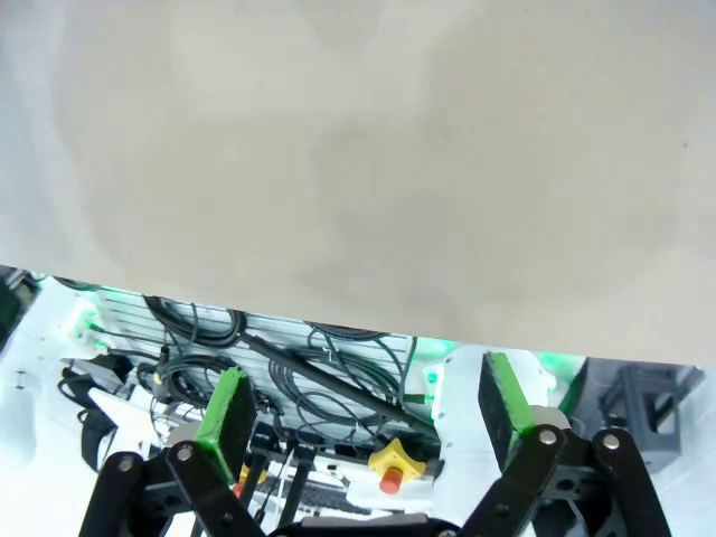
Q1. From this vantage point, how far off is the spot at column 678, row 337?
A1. The camera is 24.3 cm from the spot at column 678, row 337.

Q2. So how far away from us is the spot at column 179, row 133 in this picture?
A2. Looks like 23.4 cm.

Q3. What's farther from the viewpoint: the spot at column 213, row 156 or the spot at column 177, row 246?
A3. The spot at column 177, row 246 is further away.

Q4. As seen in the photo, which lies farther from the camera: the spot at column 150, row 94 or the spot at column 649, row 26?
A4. The spot at column 150, row 94, I'd say.

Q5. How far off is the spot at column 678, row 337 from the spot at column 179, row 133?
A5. Just about 39.1 cm.

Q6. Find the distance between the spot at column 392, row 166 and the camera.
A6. The spot at column 392, row 166 sits about 21.9 cm away.

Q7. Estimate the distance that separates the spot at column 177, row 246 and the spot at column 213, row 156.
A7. Somewhere around 10.1 cm.

